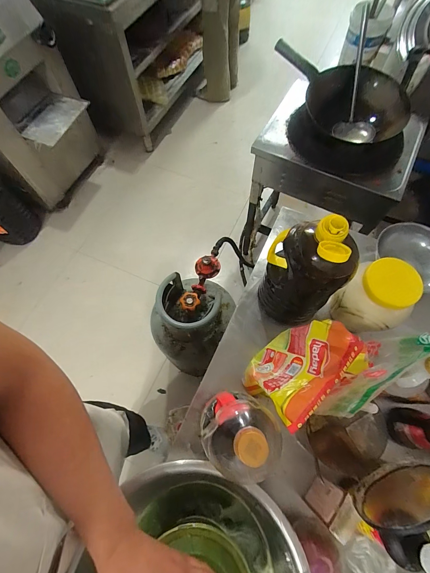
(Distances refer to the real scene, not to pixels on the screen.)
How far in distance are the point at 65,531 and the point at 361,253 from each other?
0.728m

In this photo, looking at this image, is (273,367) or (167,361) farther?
(167,361)

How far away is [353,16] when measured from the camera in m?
1.156

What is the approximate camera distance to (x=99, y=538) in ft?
1.034

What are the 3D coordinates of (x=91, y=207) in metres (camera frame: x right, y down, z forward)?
(-0.674, -0.430, 1.495)

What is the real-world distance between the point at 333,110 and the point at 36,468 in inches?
38.51

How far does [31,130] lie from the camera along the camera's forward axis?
1.032m

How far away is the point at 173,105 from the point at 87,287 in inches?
39.44

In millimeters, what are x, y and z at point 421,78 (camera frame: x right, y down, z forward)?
(603, -610, 802)

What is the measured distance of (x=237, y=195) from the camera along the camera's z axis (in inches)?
59.60

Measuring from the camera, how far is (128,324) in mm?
1401

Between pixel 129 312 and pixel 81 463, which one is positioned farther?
pixel 129 312

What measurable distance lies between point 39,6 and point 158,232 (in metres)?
0.945

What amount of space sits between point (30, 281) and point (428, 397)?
1586 mm

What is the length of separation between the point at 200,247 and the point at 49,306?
2.701 feet

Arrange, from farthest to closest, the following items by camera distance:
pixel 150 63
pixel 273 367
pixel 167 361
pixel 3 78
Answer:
1. pixel 167 361
2. pixel 150 63
3. pixel 3 78
4. pixel 273 367

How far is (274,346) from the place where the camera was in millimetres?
512

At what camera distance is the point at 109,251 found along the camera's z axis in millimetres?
1458

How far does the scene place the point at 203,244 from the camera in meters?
1.505

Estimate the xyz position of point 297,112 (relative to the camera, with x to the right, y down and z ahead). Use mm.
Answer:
(242, -511, 805)

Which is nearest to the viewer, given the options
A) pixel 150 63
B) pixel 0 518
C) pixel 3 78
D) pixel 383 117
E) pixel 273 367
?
pixel 0 518

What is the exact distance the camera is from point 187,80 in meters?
1.214
